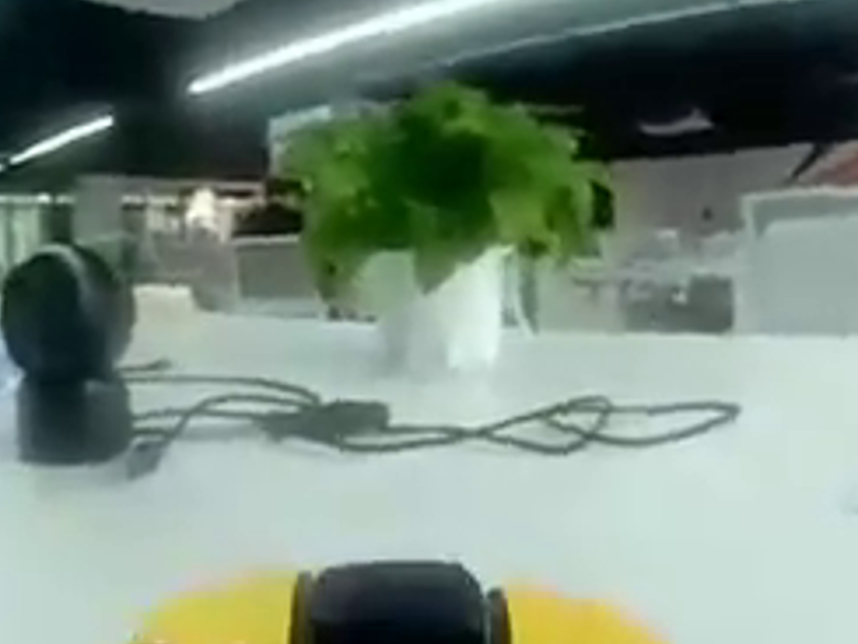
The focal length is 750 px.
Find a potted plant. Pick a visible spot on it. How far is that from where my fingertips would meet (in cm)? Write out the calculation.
Where the fingertips would meet: at (495, 535), depth ≈ 12.8 cm
Potted plant: at (439, 187), depth ≈ 75.3 cm
Forward = object depth − fingertip depth = 75.3 − 12.8 = 62.5 cm
Right of the fingertips ≈ -0.5 cm
Down from the fingertips ≈ -10.2 cm
Total distance = √(forward² + right² + down²) = √(62.5² + (-0.5)² + (-10.2)²) = 63.3 cm
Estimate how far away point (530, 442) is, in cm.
47.0
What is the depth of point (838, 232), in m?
1.16
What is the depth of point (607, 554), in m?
0.29
